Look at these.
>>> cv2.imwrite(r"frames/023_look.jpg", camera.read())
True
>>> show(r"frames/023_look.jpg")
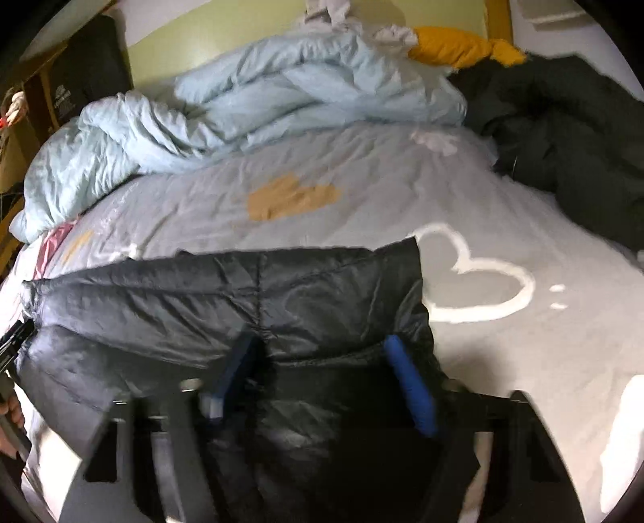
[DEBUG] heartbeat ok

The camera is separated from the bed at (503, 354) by 13.7 centimetres.
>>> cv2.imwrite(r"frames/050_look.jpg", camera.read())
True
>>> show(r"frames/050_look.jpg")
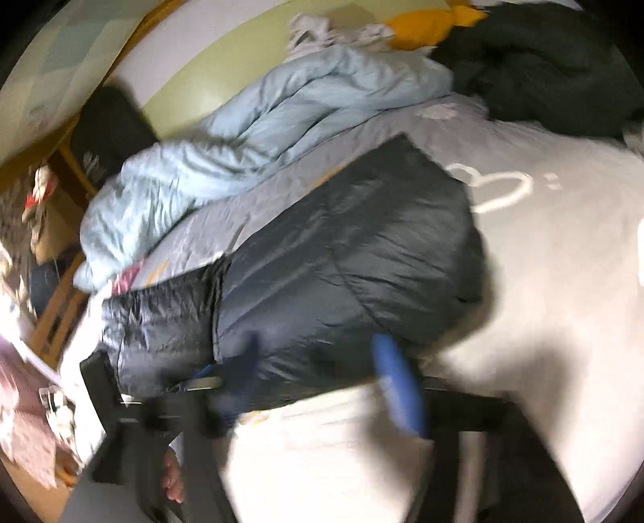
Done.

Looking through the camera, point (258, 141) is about 58.8 centimetres away.
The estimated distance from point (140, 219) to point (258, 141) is 47.4 centimetres.
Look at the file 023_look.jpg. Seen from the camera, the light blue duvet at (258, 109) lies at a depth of 44.9 centimetres.
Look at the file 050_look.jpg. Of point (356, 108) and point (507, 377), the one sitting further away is point (356, 108).
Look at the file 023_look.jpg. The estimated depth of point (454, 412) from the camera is 6.0 centimetres.
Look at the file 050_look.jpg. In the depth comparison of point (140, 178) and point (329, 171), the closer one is point (329, 171).
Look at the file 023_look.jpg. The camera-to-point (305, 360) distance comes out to 14.3 centimetres.
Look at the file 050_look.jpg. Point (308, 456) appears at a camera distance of 14.7 centimetres.
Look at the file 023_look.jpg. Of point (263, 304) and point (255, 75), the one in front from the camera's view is point (263, 304).
